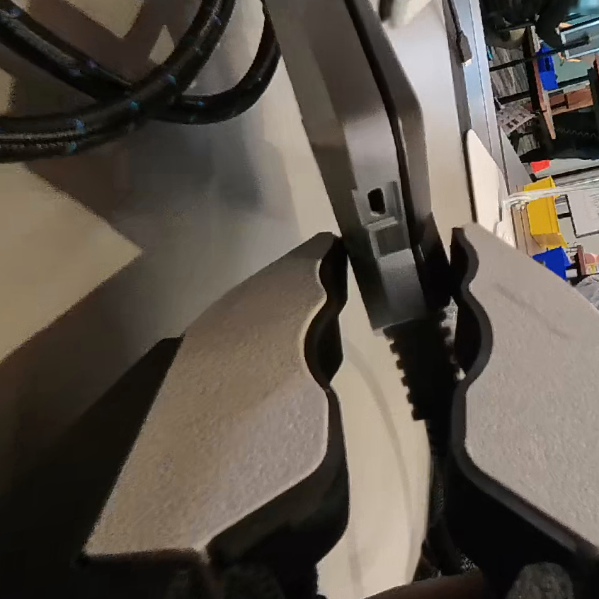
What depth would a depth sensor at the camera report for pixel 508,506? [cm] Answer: 6.5cm
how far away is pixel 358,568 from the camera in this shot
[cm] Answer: 19.7cm
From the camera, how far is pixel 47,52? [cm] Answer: 11.4cm
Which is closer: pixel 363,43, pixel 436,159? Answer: Pixel 363,43
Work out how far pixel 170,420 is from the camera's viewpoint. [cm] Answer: 8.5cm
